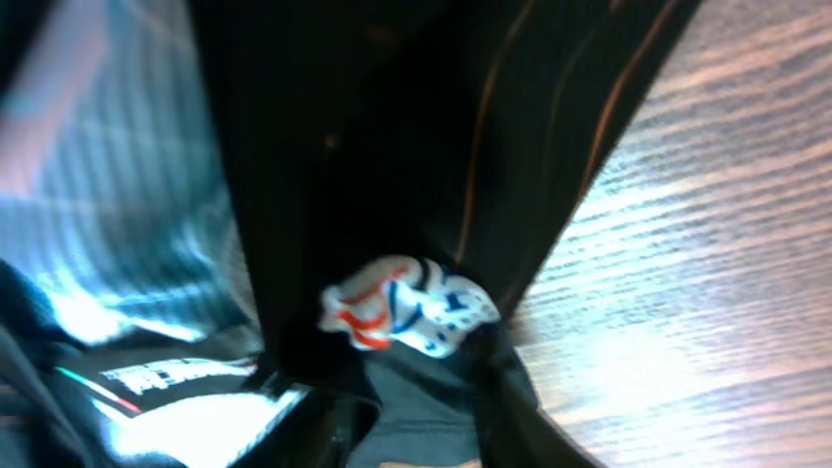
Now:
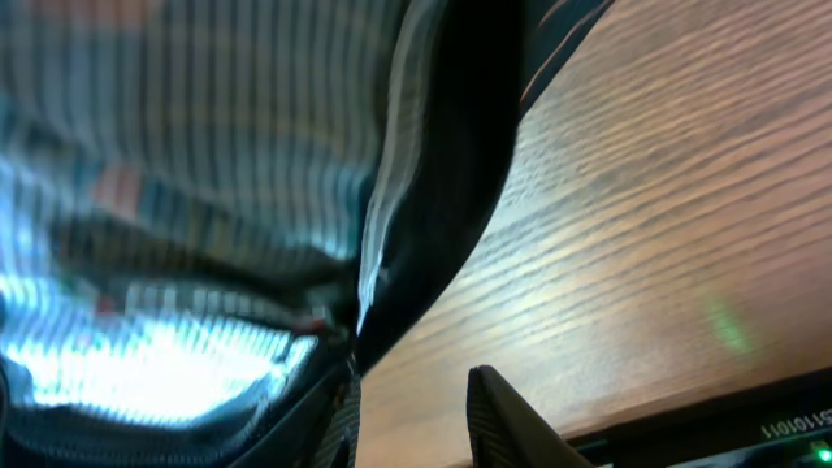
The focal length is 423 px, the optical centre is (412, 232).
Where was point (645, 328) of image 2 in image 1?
out of view
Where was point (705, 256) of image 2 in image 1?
out of view
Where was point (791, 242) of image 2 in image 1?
out of view
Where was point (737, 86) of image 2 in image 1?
out of view
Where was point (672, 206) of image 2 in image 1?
out of view
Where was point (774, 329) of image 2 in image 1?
out of view
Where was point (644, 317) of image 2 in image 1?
out of view
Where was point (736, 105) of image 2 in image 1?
out of view
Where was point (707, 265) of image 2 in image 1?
out of view
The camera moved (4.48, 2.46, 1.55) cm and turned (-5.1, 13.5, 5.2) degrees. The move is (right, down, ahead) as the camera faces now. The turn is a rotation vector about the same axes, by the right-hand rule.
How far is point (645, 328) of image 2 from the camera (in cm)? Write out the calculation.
In image 1: out of view, so can't triangulate
Depth by eye ~ 18.3 cm
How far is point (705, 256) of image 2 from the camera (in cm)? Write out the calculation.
In image 1: out of view, so can't triangulate
Depth by eye ~ 15.4 cm
